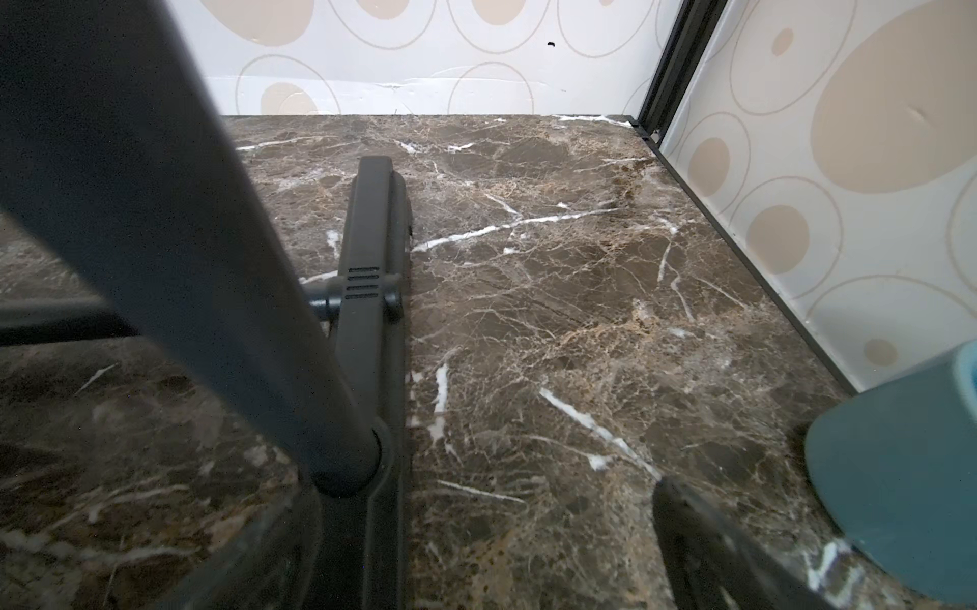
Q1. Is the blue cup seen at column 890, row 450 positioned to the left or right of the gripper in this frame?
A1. Right.

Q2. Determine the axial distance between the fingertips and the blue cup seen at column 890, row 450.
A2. About 1.3 in.

